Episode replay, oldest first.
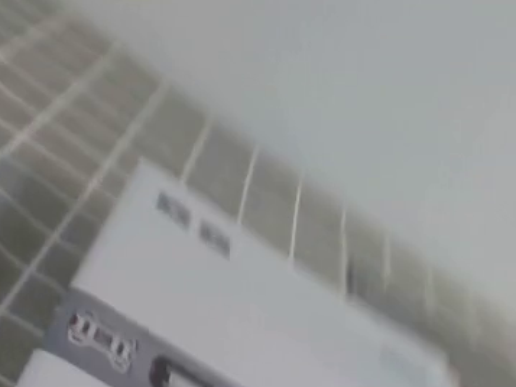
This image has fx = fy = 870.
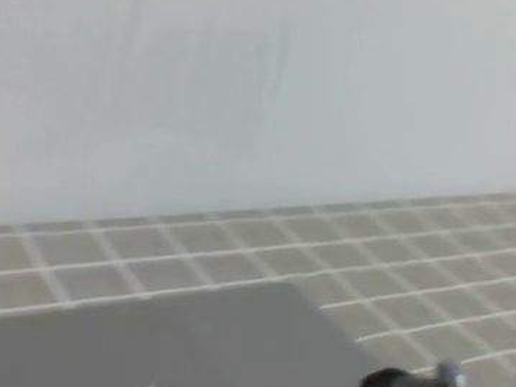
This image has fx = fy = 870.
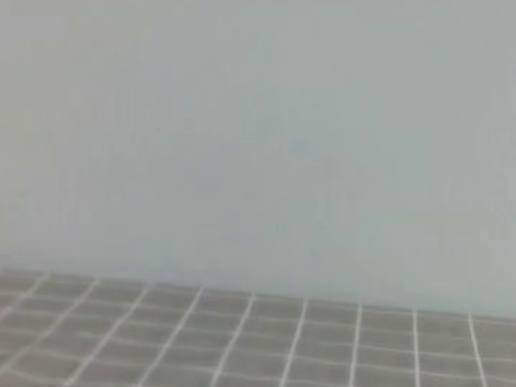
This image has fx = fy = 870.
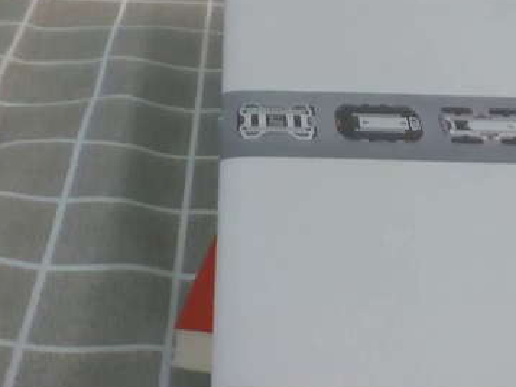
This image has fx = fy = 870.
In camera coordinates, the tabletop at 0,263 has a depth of 328 millimeters.
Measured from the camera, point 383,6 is 386 millimeters away.
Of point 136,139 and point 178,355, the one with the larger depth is point 136,139.
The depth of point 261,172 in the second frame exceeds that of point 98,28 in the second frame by 119 millimeters.
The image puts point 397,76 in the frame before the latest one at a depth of 730 millimeters.
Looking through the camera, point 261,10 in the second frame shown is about 611 millimeters away.
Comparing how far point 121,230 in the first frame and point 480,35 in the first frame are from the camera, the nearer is point 121,230 in the first frame.
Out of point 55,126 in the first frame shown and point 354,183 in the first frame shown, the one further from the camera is point 354,183 in the first frame shown.
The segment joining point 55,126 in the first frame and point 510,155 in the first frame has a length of 406 millimeters.
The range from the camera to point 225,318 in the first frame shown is 386 millimeters.
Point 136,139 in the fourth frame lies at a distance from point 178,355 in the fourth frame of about 158 millimeters.
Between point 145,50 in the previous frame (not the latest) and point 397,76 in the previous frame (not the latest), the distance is 215 millimeters.
